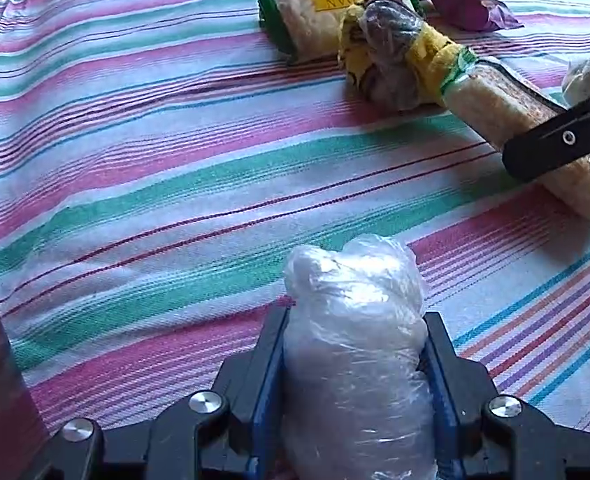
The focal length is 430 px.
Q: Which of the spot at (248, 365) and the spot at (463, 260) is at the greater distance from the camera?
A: the spot at (463, 260)
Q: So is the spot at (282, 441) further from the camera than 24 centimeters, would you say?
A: no
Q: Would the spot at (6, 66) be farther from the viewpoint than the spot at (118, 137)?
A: yes
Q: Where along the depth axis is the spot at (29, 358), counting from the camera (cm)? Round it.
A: roughly 12 centimeters
